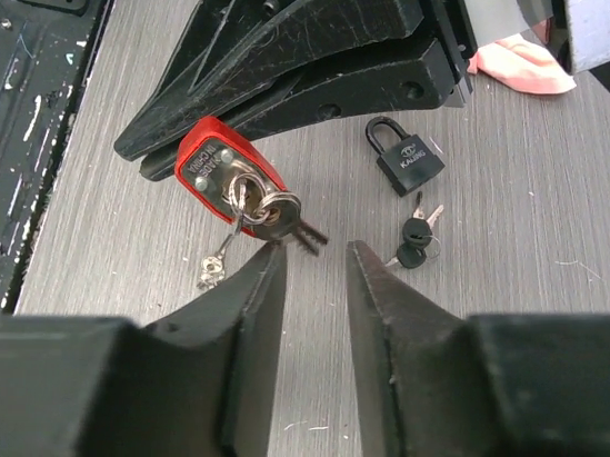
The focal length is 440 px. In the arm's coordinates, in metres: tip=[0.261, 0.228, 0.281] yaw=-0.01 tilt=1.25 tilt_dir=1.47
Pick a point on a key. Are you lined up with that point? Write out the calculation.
Key: pixel (285, 221)
Spot straight below the gripper: (247, 318)
Gap right in the picture ≈ -0.015 m (measured in the arm's xy plane; from this camera angle, the point appears right of the landing spot)
Gap up in the picture ≈ 0.001 m
Picture right, in the arm's axes = (cos(yaw), sin(yaw)) = (cos(-0.01), sin(-0.01)) = (1.000, -0.010)
Picture up, in the arm's axes = (-sin(yaw), cos(yaw)) = (0.010, 1.000)
Move = gap right × picture right + gap up × picture up = -0.015 × (1.000, -0.010) + 0.001 × (0.010, 1.000) = (-0.015, 0.001) m
Target = tip + move = (0.261, 0.228) + (-0.015, 0.001) = (0.246, 0.229) m
Distance to move = √((-0.015)² + 0.001²) = 0.015 m
Lined up (within 0.02 m)? 0.015 < 0.02, so yes
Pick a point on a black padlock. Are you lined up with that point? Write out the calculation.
Black padlock: pixel (408, 164)
Spot straight below the gripper: (247, 318)
Gap right in the picture ≈ 0.151 m
Gap up in the picture ≈ 0.153 m
Picture right, in the arm's axes = (cos(yaw), sin(yaw)) = (cos(-0.01), sin(-0.01)) = (1.000, -0.010)
Picture up, in the arm's axes = (-sin(yaw), cos(yaw)) = (0.010, 1.000)
Move = gap right × picture right + gap up × picture up = 0.151 × (1.000, -0.010) + 0.153 × (0.010, 1.000) = (0.153, 0.151) m
Target = tip + move = (0.261, 0.228) + (0.153, 0.151) = (0.414, 0.379) m
Distance to move = √(0.153² + 0.151²) = 0.215 m
Lined up (within 0.02 m)? 0.215 ≥ 0.02, so no
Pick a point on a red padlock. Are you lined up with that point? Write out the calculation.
Red padlock: pixel (215, 152)
Spot straight below the gripper: (247, 318)
Gap right in the picture ≈ -0.036 m
Gap up in the picture ≈ 0.017 m
Picture right, in the arm's axes = (cos(yaw), sin(yaw)) = (cos(-0.01), sin(-0.01)) = (1.000, -0.010)
Picture up, in the arm's axes = (-sin(yaw), cos(yaw)) = (0.010, 1.000)
Move = gap right × picture right + gap up × picture up = -0.036 × (1.000, -0.010) + 0.017 × (0.010, 1.000) = (-0.036, 0.017) m
Target = tip + move = (0.261, 0.228) + (-0.036, 0.017) = (0.225, 0.245) m
Distance to move = √((-0.036)² + 0.017²) = 0.040 m
Lined up (within 0.02 m)? 0.040 ≥ 0.02, so no
